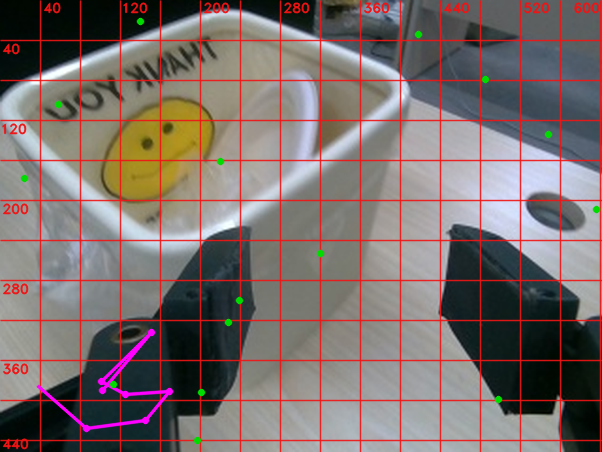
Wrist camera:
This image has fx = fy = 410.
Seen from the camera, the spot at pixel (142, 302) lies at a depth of 169 mm.
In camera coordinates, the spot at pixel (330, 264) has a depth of 228 mm.
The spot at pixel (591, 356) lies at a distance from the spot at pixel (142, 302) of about 155 mm.
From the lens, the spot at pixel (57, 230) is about 208 mm away.
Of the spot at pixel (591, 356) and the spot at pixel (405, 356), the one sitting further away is the spot at pixel (405, 356).
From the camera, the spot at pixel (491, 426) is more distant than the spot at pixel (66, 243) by 32 mm.
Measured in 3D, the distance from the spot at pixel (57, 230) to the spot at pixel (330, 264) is 142 mm.
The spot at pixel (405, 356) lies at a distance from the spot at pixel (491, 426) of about 62 mm.
